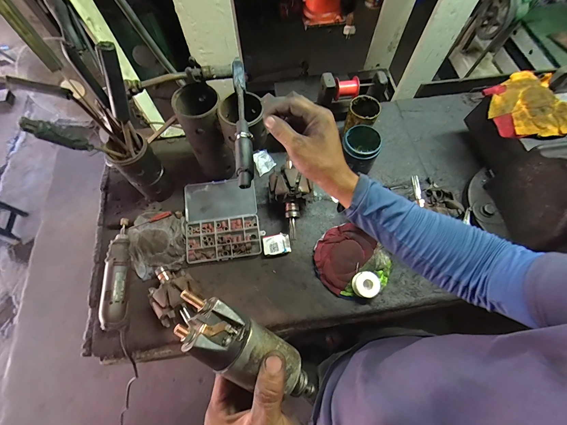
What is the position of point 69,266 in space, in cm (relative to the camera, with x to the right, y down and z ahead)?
(-122.9, 31.0, 151.9)

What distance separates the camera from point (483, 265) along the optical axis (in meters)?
0.319

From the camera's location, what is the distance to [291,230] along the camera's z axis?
1.973ft

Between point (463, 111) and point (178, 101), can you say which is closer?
point (178, 101)

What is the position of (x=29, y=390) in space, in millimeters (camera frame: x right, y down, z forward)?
(-1191, 834, 1242)

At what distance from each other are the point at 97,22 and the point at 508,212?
0.904 m

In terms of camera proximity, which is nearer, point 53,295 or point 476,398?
point 476,398

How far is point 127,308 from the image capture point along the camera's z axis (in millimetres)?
579

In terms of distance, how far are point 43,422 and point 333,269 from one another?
62.13 inches

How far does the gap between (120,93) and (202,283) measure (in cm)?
41.1

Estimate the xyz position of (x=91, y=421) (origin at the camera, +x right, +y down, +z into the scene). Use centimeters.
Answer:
(-82.2, 89.7, 113.5)

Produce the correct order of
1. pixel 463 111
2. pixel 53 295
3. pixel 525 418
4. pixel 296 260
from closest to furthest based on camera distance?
pixel 525 418, pixel 296 260, pixel 463 111, pixel 53 295

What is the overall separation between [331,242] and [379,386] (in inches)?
12.36

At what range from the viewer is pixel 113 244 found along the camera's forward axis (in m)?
0.590

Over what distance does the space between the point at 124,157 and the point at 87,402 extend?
1.228 metres

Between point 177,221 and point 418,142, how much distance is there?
2.305 ft

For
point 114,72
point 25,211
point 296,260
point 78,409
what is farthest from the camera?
point 25,211

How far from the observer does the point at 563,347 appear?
0.205 m

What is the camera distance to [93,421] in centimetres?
113.8

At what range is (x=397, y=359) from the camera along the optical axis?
0.398 meters

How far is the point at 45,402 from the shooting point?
1.230 metres

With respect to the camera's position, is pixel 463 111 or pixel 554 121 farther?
pixel 463 111

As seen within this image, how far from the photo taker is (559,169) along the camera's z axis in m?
0.467
